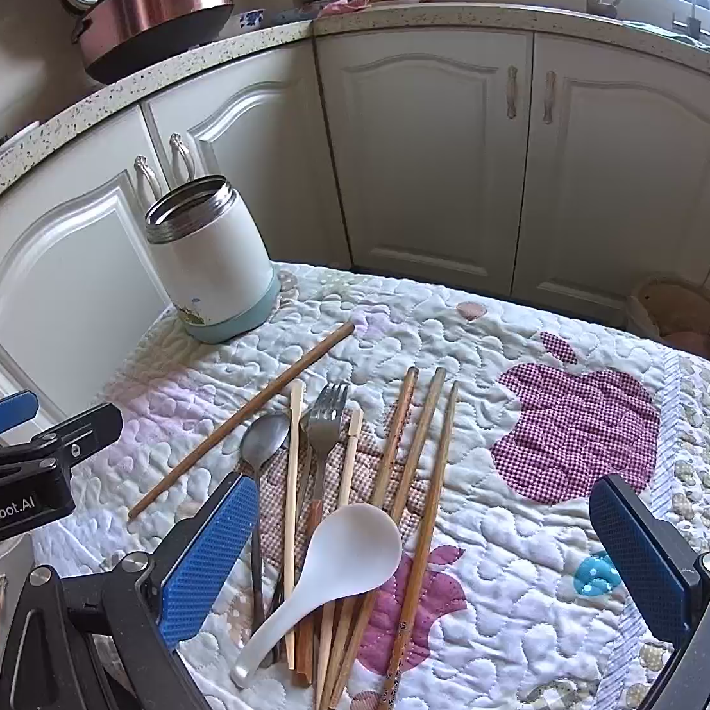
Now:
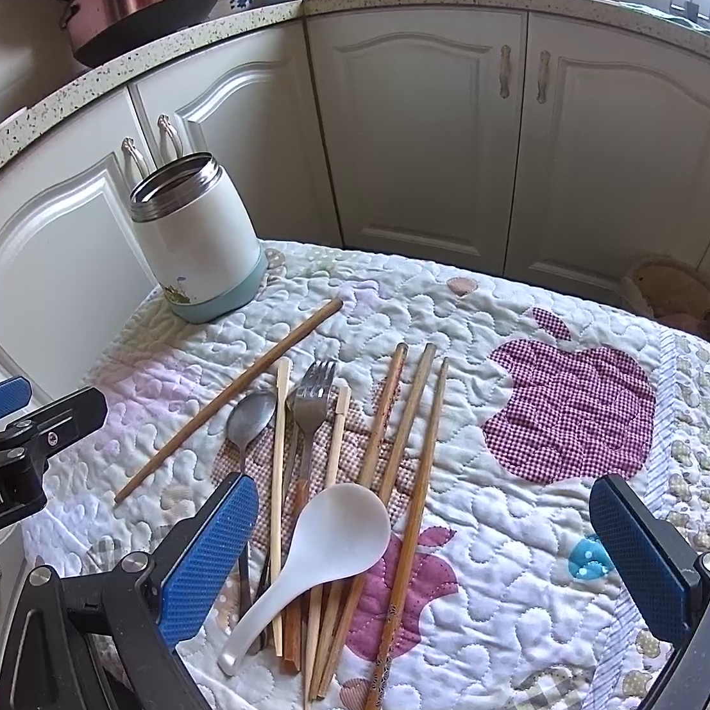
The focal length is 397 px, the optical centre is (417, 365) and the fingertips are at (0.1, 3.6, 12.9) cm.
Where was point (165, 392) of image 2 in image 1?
[179, 411]
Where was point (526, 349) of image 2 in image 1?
[533, 372]
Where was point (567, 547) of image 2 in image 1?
[572, 565]
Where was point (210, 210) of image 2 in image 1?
[224, 232]
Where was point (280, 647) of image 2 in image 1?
[292, 660]
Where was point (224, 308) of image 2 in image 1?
[237, 330]
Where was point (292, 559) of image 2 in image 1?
[305, 576]
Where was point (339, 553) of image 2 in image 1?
[351, 570]
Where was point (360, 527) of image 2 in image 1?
[372, 545]
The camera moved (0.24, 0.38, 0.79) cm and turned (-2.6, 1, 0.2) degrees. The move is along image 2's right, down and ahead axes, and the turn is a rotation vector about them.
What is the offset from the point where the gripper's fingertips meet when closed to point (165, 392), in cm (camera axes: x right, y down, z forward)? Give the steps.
In image 1: (179, 411)
Lens distortion: too large to triangulate
Depth ≈ 27.3 cm
Right of the camera ≈ -20.4 cm
Down from the camera ≈ 2.2 cm
Offset = (right, down, depth) - fingertips = (-20.4, 2.2, 27.3) - (0.1, 3.6, 12.9) = (-20.5, -1.4, 14.4) cm
Between the fingers? no
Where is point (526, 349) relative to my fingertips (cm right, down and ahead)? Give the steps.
In image 1: (533, 372)
Lens distortion: small
Corrected for the turn = (533, 372) rotated by (2.6, -1, -0.2) degrees = (526, 354)
Parallax in y = 354 - 349 = 5 px, too small to triangulate
Depth ≈ 28.1 cm
Right of the camera ≈ 7.9 cm
Down from the camera ≈ -1.2 cm
Offset = (right, down, depth) - fingertips = (7.9, -1.2, 28.1) - (0.1, 3.6, 12.9) = (7.8, -4.8, 15.2) cm
Between the fingers? no
